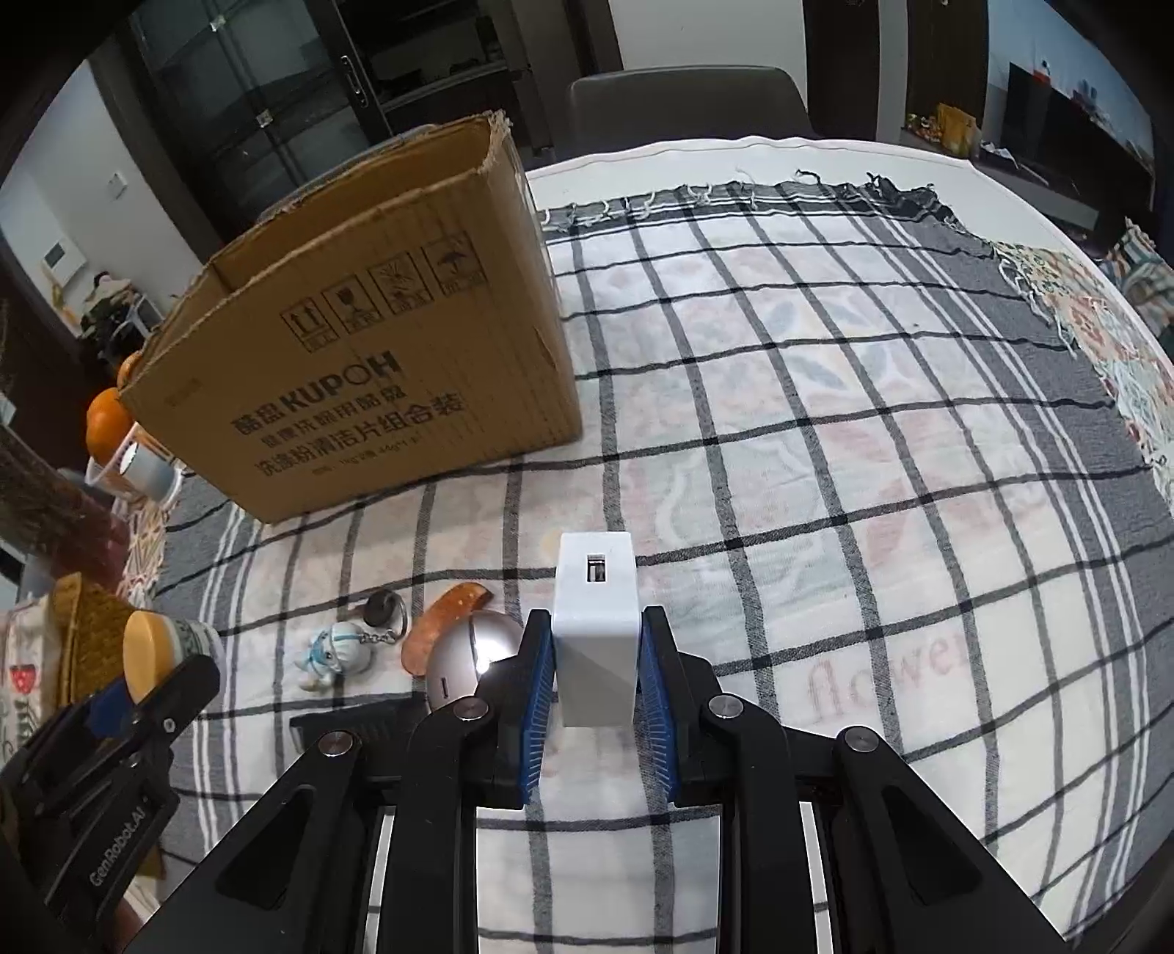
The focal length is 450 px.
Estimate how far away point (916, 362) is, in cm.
22.2
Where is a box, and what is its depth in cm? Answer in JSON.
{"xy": [376, 336], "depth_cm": 15.1}
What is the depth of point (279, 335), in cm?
13.7
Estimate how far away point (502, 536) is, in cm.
22.0
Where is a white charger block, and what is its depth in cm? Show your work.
Location: (596, 601)
Opposite edges: (552, 629), (640, 629)
Apparent span = 640 - 552 = 88 px
True span ≈ 2.1 cm
Distance = focal length * true span / apparent span = 450 * 2.1 / 88 = 10.7 cm
